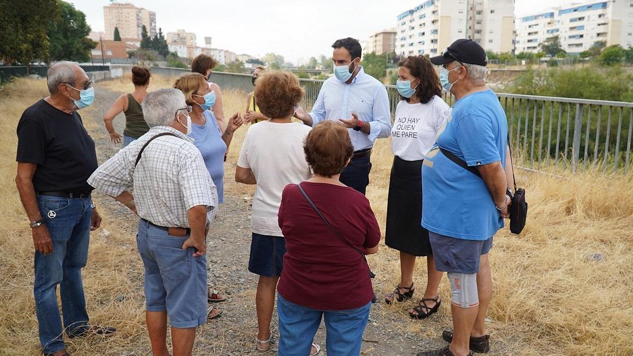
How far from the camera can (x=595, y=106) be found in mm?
8875

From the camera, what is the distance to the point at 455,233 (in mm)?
2922

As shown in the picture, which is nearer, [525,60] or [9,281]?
[9,281]

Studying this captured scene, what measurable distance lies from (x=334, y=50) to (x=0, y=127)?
11436 mm

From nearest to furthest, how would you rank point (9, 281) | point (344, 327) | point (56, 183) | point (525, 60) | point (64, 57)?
1. point (344, 327)
2. point (56, 183)
3. point (9, 281)
4. point (64, 57)
5. point (525, 60)

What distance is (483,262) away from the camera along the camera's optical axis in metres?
3.21

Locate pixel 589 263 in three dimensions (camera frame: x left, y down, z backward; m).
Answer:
(-2.60, 0.81, -4.75)

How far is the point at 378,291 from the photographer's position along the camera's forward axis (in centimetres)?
436

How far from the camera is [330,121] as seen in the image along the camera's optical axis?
7.91ft

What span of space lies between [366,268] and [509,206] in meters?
1.14

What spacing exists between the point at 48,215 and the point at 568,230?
5165 millimetres

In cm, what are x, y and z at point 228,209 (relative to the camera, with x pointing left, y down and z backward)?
(123, 44, -698)

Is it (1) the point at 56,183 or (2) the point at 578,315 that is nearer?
(1) the point at 56,183

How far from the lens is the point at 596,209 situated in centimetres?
609

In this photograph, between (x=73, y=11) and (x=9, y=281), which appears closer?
(x=9, y=281)

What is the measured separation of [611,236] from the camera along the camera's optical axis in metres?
5.43

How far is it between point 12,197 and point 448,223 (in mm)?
6178

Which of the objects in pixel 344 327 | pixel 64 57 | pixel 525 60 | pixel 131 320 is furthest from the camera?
pixel 525 60

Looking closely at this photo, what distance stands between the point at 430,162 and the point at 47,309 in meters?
2.57

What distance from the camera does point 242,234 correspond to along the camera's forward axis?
5949mm

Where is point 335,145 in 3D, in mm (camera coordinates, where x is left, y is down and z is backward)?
(-90, -150, -2332)

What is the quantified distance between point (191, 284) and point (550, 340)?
2.52 m

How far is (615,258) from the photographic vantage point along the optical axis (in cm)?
484
